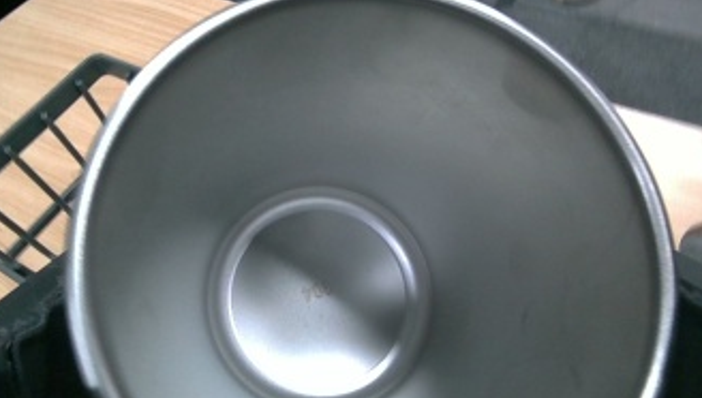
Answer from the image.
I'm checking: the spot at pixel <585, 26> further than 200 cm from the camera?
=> no
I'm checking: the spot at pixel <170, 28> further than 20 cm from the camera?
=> yes
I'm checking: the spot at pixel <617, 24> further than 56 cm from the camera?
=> yes
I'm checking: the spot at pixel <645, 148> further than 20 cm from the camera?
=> yes
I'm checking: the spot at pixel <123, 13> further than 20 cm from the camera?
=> yes
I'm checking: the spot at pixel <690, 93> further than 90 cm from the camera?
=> yes
